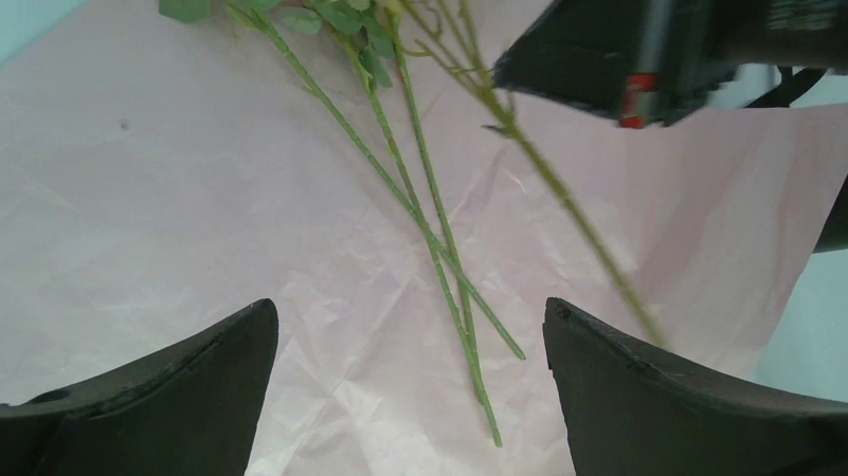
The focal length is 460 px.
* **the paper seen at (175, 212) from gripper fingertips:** 203mm
